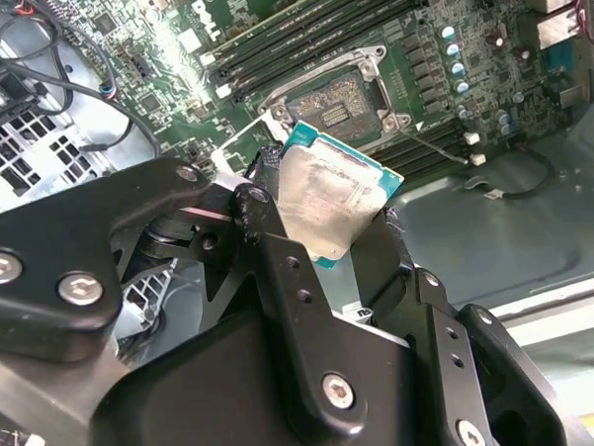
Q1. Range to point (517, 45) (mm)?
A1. Around 269mm.

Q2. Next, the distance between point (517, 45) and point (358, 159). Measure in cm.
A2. It's about 21.0cm.

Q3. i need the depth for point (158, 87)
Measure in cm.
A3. Maybe 29.2cm.

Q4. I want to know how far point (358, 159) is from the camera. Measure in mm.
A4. I'd estimate 140mm.

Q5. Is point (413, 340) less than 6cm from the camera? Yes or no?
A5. no

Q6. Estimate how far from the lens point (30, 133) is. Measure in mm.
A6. That's 290mm.

